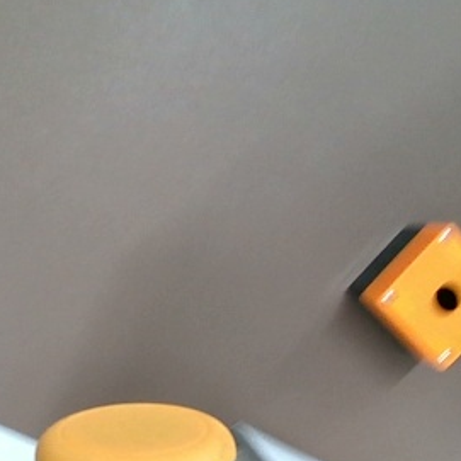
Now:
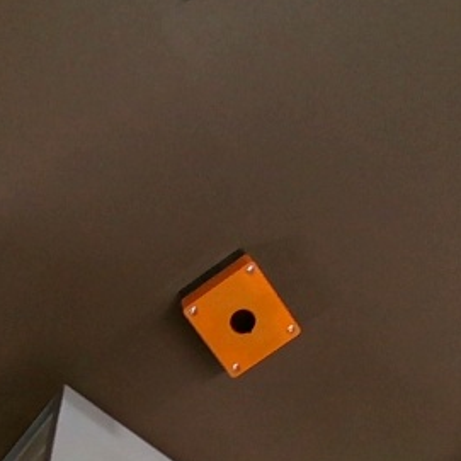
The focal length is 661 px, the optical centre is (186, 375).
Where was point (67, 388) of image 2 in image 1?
[244, 423]
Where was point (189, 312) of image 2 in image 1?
[383, 300]
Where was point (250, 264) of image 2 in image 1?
[447, 228]
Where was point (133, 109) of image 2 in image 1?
[274, 85]
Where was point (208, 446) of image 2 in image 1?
out of view
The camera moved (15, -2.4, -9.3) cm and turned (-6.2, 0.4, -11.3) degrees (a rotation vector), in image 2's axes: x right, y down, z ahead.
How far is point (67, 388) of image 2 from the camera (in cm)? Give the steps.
In image 1: (244, 423)
Lens distortion: small
Corrected for the turn = (244, 423) rotated by (6.2, -0.4, 11.3) degrees = (236, 362)
Disparity in x = 236 - 67 = 169 px
Pixels from centre = 236 - 186 = 50 px
Depth = (focal length * move right - pixels from centre * move ahead) / disparity = (661 * 15 - 50 * (-9.3)) / 169 = (9915 - (-465)) / 169 = 10380 / 169 = 61.4 cm
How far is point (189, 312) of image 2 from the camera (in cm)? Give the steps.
In image 1: (383, 300)
Lens distortion: small
Corrected for the turn = (383, 300) rotated by (6.2, -0.4, 11.3) degrees = (399, 268)
Disparity in x = 399 - 189 = 210 px
Pixels from centre = 399 - 186 = 213 px
Depth = (focal length * move right - pixels from centre * move ahead) / disparity = (661 * 15 - 213 * (-9.3)) / 210 = (9915 - (-1980.9)) / 210 = 11895.9 / 210 = 56.6 cm
